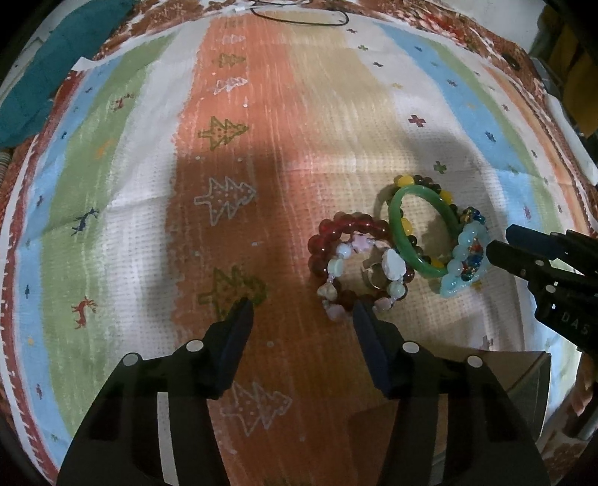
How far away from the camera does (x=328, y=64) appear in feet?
0.680

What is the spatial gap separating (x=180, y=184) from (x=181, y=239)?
4.4 centimetres

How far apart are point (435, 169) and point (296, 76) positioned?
169mm

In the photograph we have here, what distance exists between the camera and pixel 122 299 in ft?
0.398

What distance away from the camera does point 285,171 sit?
160 millimetres

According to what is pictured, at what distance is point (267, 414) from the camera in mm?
110

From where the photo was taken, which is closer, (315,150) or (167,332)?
(167,332)

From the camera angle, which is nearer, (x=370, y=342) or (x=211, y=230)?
(x=370, y=342)

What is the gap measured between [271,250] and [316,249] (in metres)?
0.028

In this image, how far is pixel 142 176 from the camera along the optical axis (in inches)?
5.78

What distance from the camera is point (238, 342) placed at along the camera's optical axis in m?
0.090

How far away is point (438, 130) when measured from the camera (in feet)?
0.636

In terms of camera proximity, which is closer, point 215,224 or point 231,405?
point 231,405

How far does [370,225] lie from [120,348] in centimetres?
19.8

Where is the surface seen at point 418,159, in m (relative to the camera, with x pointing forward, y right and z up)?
(0.179, 0.105, 0.079)

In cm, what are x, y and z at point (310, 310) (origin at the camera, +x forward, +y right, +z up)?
(13.5, 0.5, -3.8)

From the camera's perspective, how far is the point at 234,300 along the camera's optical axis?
13.1cm
